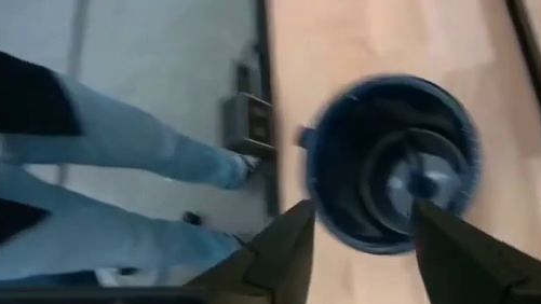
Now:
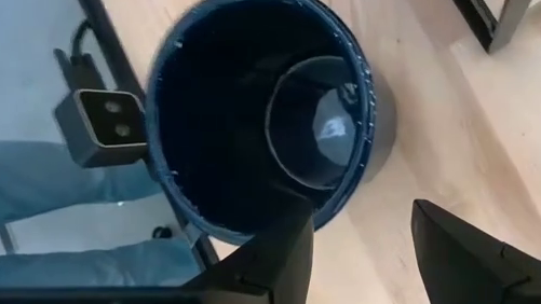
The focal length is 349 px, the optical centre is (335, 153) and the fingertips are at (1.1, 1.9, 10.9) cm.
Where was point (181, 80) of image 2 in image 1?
[344, 121]
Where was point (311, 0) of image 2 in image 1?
[452, 100]
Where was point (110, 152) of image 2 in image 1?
[248, 144]
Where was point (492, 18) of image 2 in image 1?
out of view
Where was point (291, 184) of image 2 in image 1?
[367, 216]
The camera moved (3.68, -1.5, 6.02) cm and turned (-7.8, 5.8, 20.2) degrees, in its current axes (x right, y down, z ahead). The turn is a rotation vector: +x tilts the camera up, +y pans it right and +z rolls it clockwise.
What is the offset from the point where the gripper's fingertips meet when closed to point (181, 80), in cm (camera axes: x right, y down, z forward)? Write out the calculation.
Match in image 1: (344, 121)
Lens distortion: small
With the camera's turn undone = (344, 121) rotated by (7.8, -5.8, -20.2) degrees = (289, 78)
Parallax in x = 289 - 181 = 108 px
Pixels from centre = 289 - 335 = -46 px
Depth = (focal length × move right - pixels from centre × move ahead) / parallax = (349 × 3.68 - (-46) × 6.02) / 108 = (1284.32 - (-276.92)) / 108 = 1561.24 / 108 = 14.5 cm
Right of the camera = (x - centre x) × depth / focal length = (181 - 335) × 14.5 / 349 = -6.4 cm
Down from the camera = (y - centre y) × depth / focal length = (80 - 153) × 14.5 / 349 = -3.0 cm
From the fingertips = (right, down, depth) - fingertips = (-6.4, -3.0, 14.5) - (1.1, 1.9, 10.9) = (-7.5, -4.9, 3.6) cm
Between the fingers? no
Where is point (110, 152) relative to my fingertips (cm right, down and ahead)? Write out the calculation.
Match in image 1: (248, 144)
Lens distortion: small
With the camera's turn undone = (248, 144) rotated by (7.8, -5.8, -20.2) degrees = (203, 134)
Parallax in x = 203 - 110 = 93 px
Pixels from centre = 203 - 335 = -132 px
Depth = (focal length × move right - pixels from centre × move ahead) / parallax = (349 × 3.68 - (-132) × 6.02) / 93 = (1284.32 - (-794.64)) / 93 = 2078.96 / 93 = 22.4 cm
Right of the camera ≈ -14.6 cm
Down from the camera ≈ -0.1 cm
From the fingertips = (right, down, depth) - fingertips = (-14.6, -0.1, 22.4) - (1.1, 1.9, 10.9) = (-15.7, -2.0, 11.5) cm
Between the fingers? no
